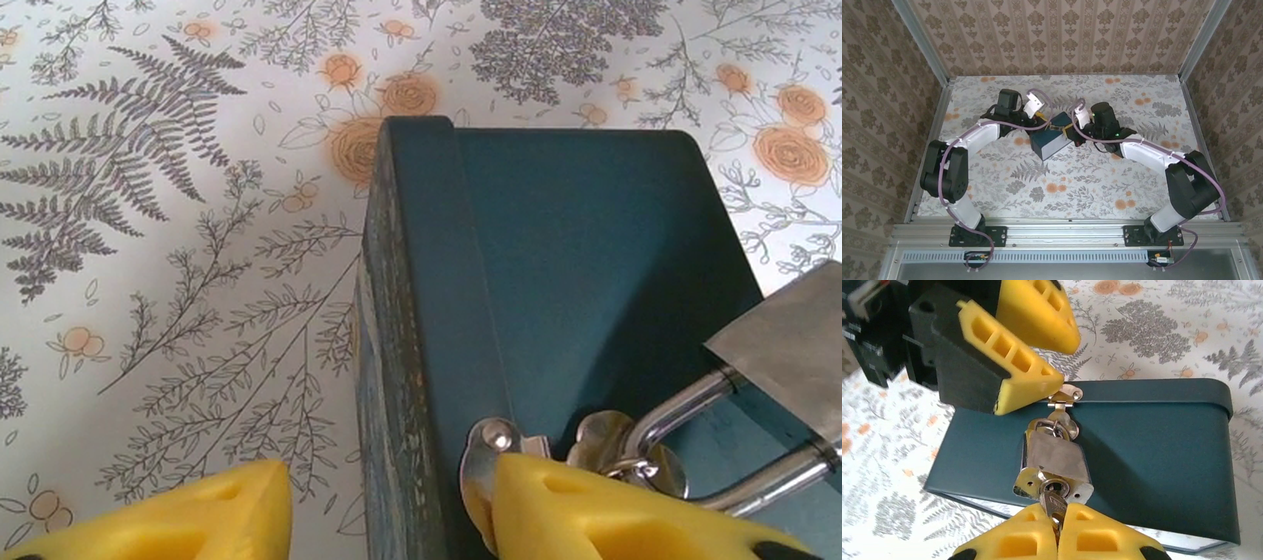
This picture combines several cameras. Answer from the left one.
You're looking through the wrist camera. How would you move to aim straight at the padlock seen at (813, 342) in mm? 64 mm right, 21 mm up
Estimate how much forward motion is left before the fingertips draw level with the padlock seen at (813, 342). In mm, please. 8 mm
